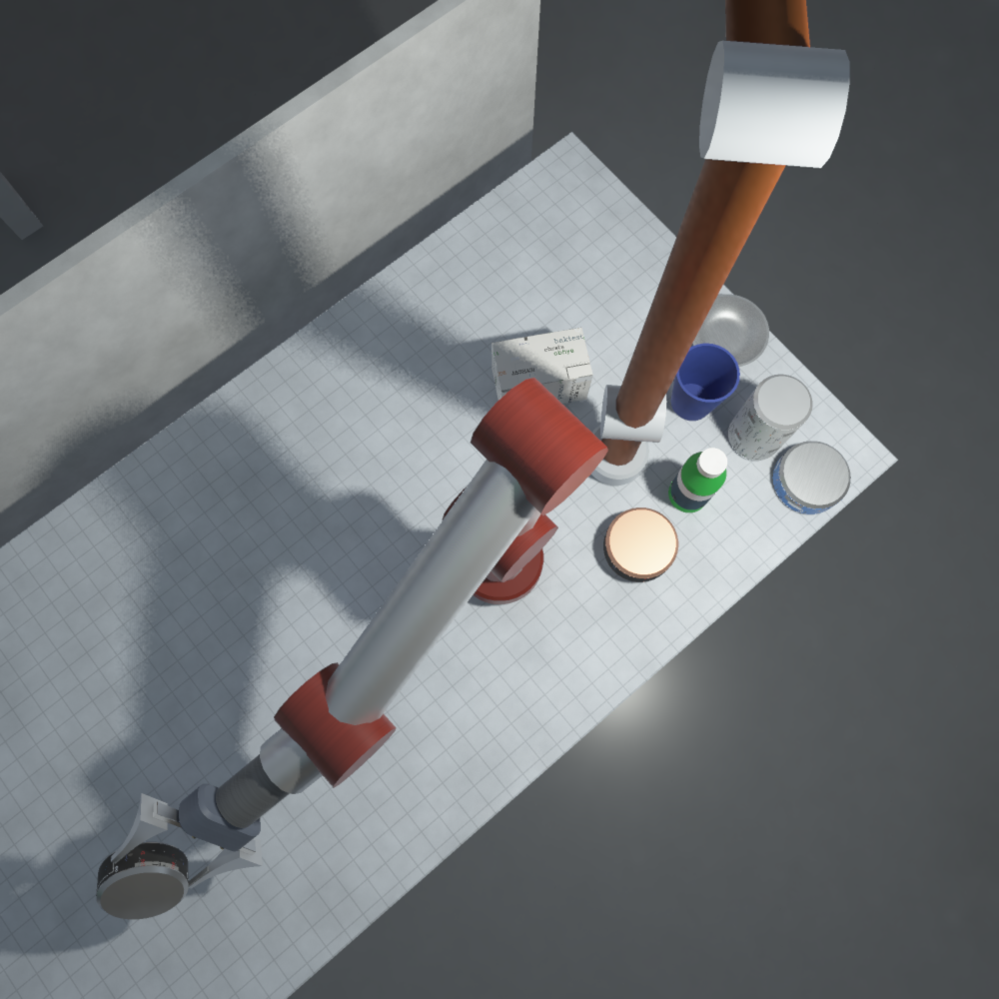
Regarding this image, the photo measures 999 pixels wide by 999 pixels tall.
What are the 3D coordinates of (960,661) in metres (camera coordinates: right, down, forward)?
(0.859, 0.302, 1.670)

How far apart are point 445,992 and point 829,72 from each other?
60.15 inches

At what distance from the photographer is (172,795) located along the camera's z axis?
100.2cm

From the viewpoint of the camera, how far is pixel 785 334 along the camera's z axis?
72.54 inches

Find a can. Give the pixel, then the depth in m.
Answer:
(640,544), 1.042 m

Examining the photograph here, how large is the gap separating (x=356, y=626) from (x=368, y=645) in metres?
0.26

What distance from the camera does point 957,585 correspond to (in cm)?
170.7

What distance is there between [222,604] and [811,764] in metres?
1.11

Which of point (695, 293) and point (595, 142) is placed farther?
point (595, 142)

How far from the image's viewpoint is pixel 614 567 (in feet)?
3.44

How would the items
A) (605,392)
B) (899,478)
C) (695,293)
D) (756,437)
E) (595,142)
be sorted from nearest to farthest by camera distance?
(695,293), (605,392), (756,437), (899,478), (595,142)

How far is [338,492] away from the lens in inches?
43.07

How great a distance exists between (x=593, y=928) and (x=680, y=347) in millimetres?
1193

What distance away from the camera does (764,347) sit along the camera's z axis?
3.669 feet

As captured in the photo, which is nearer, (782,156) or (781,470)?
(782,156)

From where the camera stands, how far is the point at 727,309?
114.7 centimetres

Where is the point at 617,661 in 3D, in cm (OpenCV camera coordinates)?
(13.7, 18.9, 104.1)

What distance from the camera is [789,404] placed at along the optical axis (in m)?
0.99
